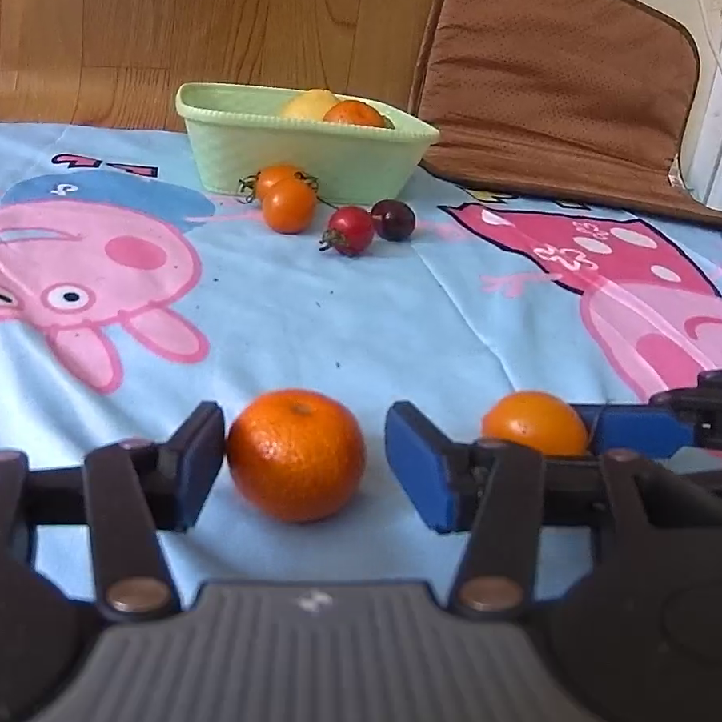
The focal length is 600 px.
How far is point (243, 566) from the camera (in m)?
0.139
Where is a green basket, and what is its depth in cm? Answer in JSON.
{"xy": [239, 133], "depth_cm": 34.3}
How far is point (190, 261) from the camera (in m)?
0.280
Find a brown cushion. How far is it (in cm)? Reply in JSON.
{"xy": [550, 82], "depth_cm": 58.7}
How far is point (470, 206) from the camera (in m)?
0.415
